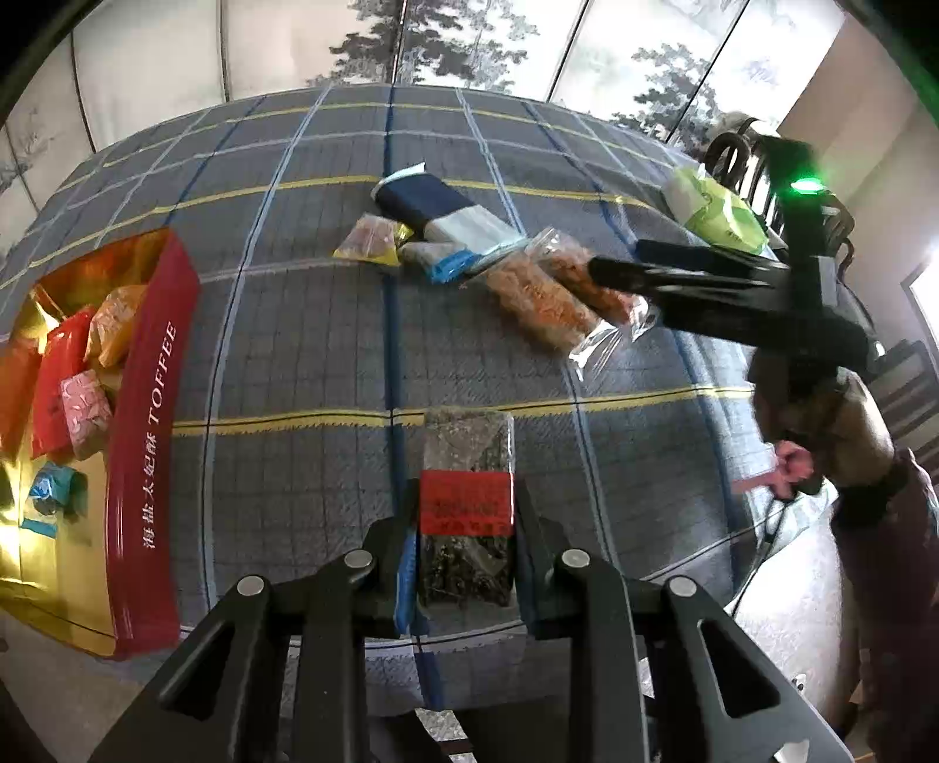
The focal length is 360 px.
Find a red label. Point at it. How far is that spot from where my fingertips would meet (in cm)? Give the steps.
Where the fingertips would meet: at (467, 493), depth ~ 13.1 cm
Red label: at (458, 502), depth ~ 9.4 cm
Forward = object depth - fingertip depth = 9.4 - 13.1 = -3.7 cm
Right of the fingertips ~ -0.2 cm
Down from the fingertips ~ -0.7 cm
Total distance = sqrt(forward**2 + right**2 + down**2) = sqrt((-3.7)**2 + (-0.2)**2 + (-0.7)**2) = 3.8 cm
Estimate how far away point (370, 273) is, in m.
0.216
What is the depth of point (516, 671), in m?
0.133
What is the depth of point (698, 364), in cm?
24.1
